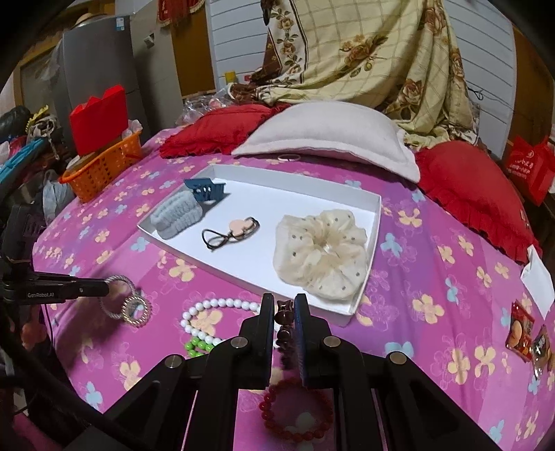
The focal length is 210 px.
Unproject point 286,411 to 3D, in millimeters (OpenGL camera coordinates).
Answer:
(6, -146, -148)

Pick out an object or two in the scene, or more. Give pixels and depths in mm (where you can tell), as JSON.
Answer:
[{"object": "dark brown bead bracelet", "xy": [285, 322]}, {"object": "cream scrunchie", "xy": [321, 253], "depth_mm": 231}, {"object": "grey scrunchie", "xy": [176, 217], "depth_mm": 299}, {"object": "orange basket", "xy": [100, 170]}, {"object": "white tray", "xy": [376, 222], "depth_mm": 273}, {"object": "pink charm", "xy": [237, 226], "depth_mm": 303}]

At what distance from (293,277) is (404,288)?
138 mm

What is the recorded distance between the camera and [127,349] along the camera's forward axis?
0.19m

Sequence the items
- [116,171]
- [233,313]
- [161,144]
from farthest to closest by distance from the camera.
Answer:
[161,144]
[116,171]
[233,313]

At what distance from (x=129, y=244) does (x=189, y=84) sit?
141.2 centimetres

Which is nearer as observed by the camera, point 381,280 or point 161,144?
point 381,280

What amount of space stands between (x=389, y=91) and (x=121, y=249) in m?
1.04

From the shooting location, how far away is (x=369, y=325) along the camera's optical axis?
0.655 feet

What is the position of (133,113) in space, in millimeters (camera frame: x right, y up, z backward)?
(-1016, 923, -1006)

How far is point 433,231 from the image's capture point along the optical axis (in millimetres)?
282

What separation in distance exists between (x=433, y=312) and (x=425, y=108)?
0.90 meters

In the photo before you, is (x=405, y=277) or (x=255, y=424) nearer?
(x=255, y=424)

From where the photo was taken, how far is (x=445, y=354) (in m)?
0.16

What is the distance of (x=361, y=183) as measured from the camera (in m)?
0.39

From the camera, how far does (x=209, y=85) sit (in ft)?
3.45

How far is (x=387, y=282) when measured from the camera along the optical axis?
23.1cm

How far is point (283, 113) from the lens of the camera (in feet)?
1.57
